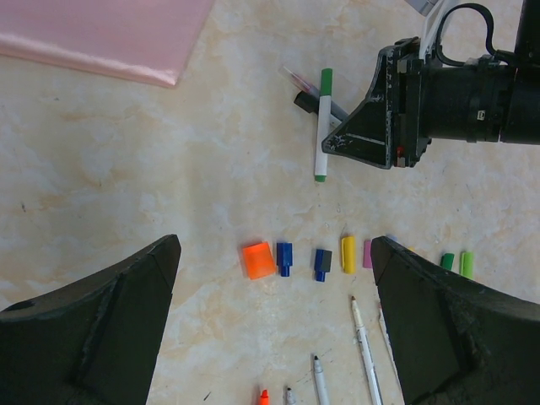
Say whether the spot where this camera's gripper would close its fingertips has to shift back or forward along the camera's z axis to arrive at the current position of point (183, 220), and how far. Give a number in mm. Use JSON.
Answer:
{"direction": "forward", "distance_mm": 150}

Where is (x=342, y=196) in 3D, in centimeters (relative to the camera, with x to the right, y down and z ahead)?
(7.8, -0.8, 37.4)

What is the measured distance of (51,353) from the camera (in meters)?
0.066

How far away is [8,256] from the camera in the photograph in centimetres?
24.4

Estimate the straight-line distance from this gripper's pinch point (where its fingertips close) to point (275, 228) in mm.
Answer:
186

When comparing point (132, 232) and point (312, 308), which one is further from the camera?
point (312, 308)

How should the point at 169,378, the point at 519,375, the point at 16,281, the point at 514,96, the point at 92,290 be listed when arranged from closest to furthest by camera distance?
the point at 519,375 < the point at 92,290 < the point at 514,96 < the point at 16,281 < the point at 169,378

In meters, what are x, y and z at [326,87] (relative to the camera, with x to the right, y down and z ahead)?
(0.056, -0.126, 0.358)

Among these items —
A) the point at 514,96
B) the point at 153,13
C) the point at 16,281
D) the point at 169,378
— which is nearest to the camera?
the point at 514,96

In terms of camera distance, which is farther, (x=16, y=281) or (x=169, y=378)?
(x=169, y=378)

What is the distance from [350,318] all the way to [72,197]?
0.295 m

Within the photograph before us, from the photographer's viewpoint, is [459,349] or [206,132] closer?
[459,349]

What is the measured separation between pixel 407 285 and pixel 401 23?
1.499ft

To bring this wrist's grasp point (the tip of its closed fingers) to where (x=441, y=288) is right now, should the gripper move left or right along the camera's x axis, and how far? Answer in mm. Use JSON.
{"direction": "right", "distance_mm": 44}

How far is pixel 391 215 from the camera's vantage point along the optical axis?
0.400 m

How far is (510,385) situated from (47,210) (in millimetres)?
299

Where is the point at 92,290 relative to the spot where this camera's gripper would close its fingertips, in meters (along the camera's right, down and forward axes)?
(-0.049, 0.004, -0.062)

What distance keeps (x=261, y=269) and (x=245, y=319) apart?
5.0 cm

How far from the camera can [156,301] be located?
122mm

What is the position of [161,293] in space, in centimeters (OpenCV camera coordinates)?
(-4.4, 3.5, 12.7)

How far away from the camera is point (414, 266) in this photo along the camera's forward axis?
105 mm

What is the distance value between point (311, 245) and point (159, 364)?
0.592 ft

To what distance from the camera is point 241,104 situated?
1.105 feet

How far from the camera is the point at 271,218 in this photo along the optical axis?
1.098 ft

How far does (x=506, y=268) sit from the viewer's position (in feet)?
1.566

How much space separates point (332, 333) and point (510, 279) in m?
0.315

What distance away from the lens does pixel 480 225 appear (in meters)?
0.465
